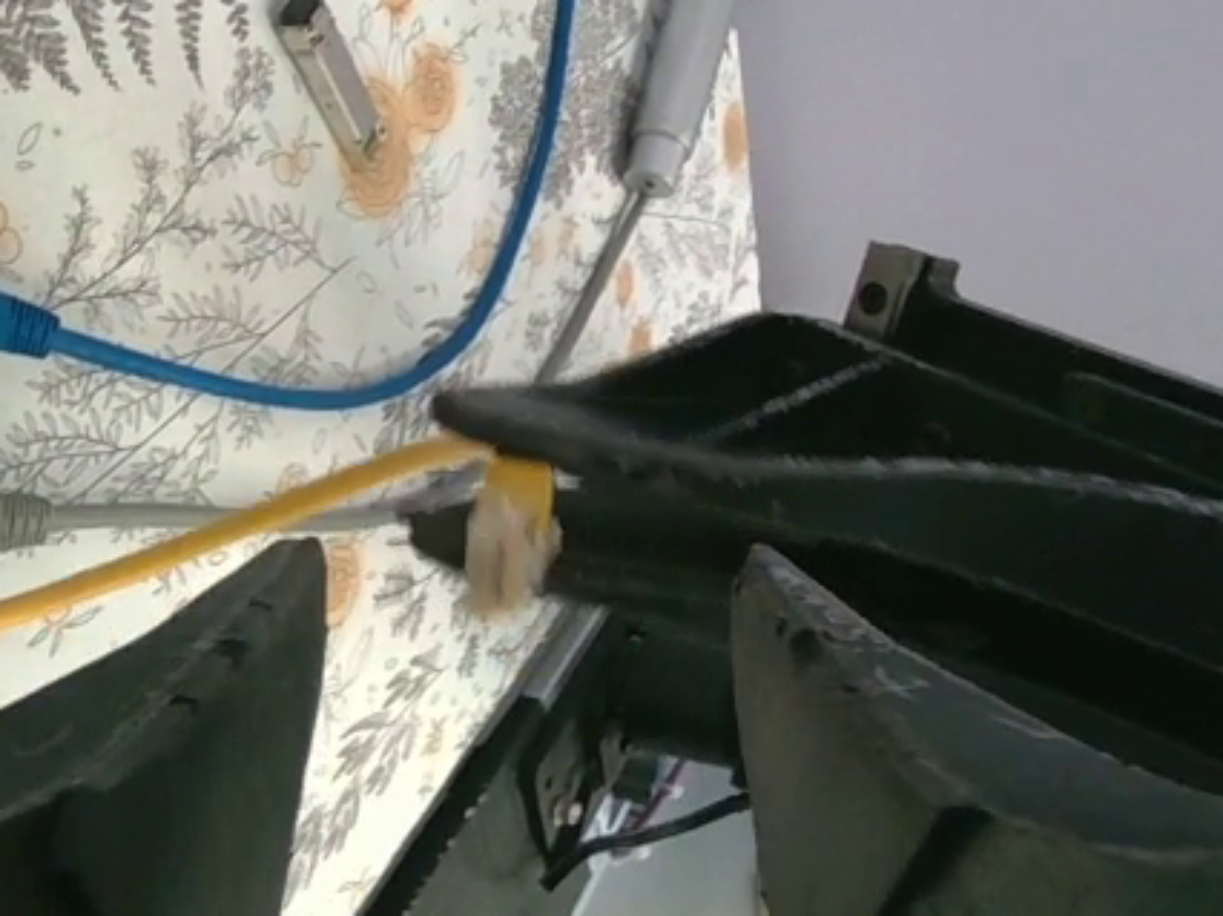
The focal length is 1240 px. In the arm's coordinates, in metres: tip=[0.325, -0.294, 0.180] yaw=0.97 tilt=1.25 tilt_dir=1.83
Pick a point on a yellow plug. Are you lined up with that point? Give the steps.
Yellow plug: at (509, 532)
Spot straight below the gripper: (478, 560)
Offset right in the picture: about 0.006 m
Offset up in the picture: about 0.003 m
Picture right, in the arm's axes = (cos(yaw), sin(yaw)) = (cos(0.97), sin(0.97)) = (0.565, 0.825)
Picture up, in the arm's axes = (-sin(yaw), cos(yaw)) = (-0.825, 0.565)
Move = offset right * picture right + offset up * picture up = 0.006 * (0.565, 0.825) + 0.003 * (-0.825, 0.565) = (0.001, 0.007) m
Target = tip + move = (0.325, -0.294) + (0.001, 0.007) = (0.326, -0.287) m
Length of the move = sqrt(0.001^2 + 0.007^2) = 0.007 m
Lined up (within 0.02 m)? 0.007 < 0.02, so yes
